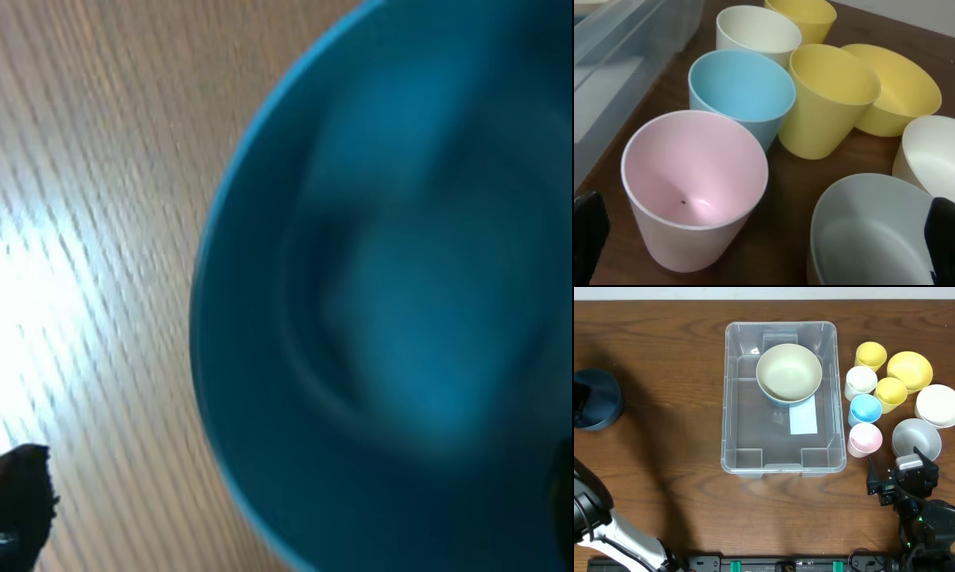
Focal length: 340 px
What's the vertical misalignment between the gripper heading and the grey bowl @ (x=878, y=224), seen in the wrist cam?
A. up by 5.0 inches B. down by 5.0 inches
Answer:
B
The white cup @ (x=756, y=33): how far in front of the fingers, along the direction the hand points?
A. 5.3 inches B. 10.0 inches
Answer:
B
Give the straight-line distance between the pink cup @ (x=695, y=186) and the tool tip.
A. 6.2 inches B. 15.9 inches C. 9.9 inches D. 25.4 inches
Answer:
A
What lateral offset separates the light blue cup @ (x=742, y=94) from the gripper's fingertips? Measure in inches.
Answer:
left by 0.7 inches
